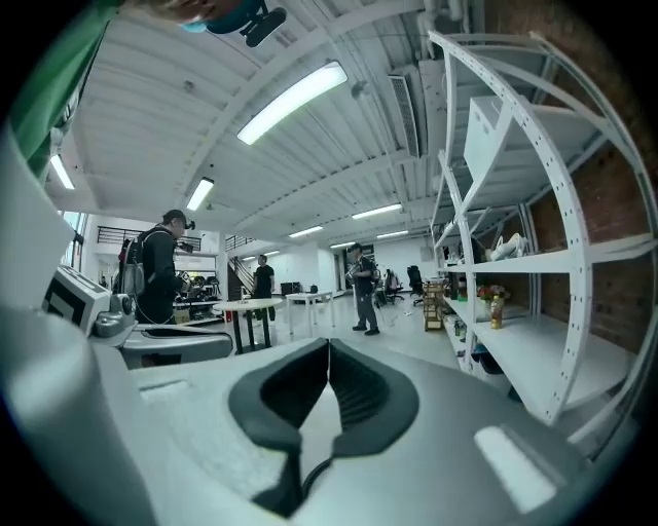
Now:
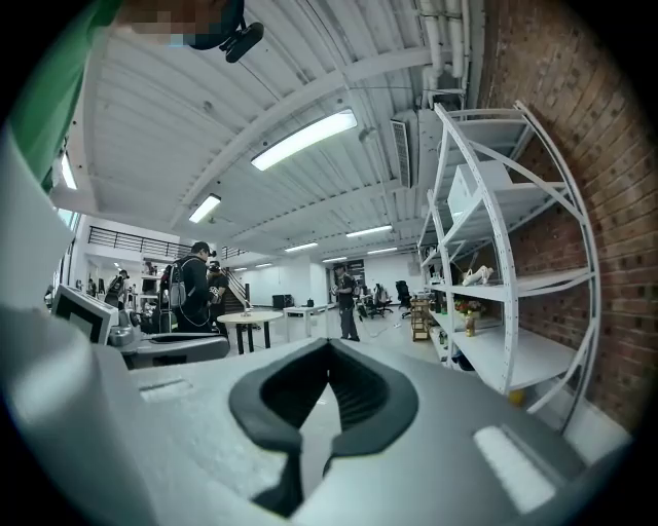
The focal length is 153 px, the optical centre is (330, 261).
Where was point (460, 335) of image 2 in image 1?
[482, 326]
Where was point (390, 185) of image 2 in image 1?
[396, 156]
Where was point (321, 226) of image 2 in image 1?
[325, 208]
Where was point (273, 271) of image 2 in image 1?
[281, 259]
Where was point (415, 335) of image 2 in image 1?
[428, 324]
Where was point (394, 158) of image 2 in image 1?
[398, 123]
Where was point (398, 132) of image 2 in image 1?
[398, 88]
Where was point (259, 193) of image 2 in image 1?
[255, 174]
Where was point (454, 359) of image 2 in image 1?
[475, 355]
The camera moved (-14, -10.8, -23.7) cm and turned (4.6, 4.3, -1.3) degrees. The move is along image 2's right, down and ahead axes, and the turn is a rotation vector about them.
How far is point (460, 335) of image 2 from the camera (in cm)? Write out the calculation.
In image 1: (482, 326)
Lens distortion: too large to triangulate
Depth ≈ 100.6 cm
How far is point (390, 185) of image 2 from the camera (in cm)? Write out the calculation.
In image 1: (396, 156)
Lens distortion: too large to triangulate
Depth ≈ 253.1 cm
